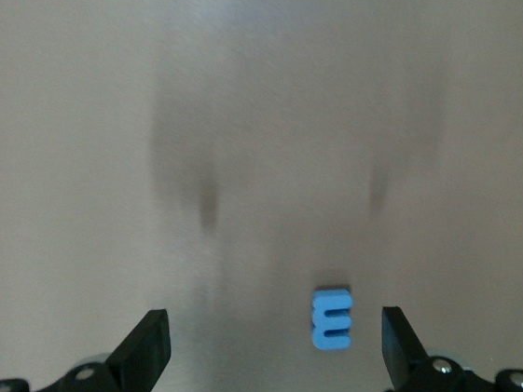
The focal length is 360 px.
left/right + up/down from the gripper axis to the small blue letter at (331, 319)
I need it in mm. 30 millimetres right / 27 millimetres down
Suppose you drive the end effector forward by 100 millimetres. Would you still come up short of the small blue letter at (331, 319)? No
